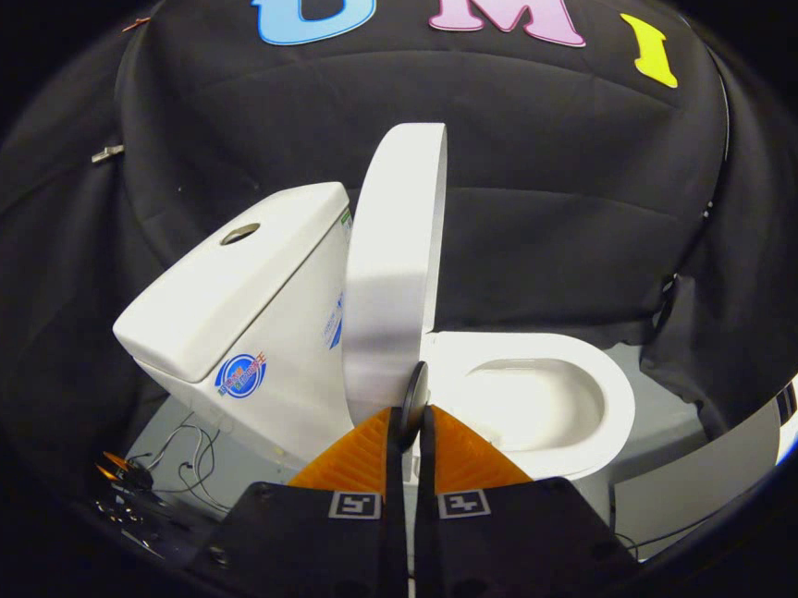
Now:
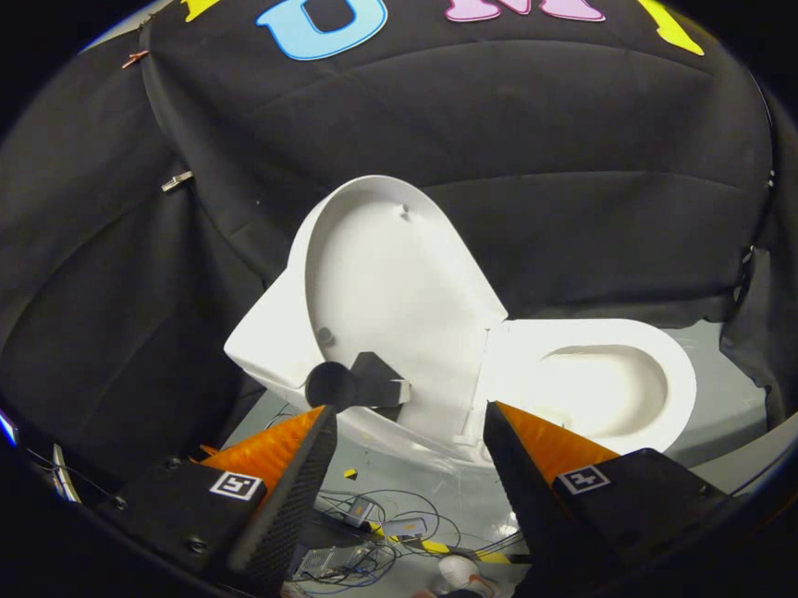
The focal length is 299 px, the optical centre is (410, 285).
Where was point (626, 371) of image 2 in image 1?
[555, 387]
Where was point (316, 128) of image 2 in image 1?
[260, 113]
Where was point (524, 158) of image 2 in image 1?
[461, 169]
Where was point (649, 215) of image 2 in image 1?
[579, 238]
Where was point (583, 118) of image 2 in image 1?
[530, 136]
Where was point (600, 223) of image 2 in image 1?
[527, 241]
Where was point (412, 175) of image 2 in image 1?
[344, 175]
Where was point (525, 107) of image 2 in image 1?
[474, 119]
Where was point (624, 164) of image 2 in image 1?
[561, 185]
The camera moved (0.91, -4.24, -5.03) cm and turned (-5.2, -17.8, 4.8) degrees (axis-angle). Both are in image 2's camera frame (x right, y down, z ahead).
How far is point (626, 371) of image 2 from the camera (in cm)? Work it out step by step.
In image 1: (555, 387)
Lens distortion: too large to triangulate
Estimated depth: about 47.7 cm
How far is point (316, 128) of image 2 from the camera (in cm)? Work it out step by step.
In image 1: (260, 113)
Lens distortion: too large to triangulate
Estimated depth: about 62.7 cm
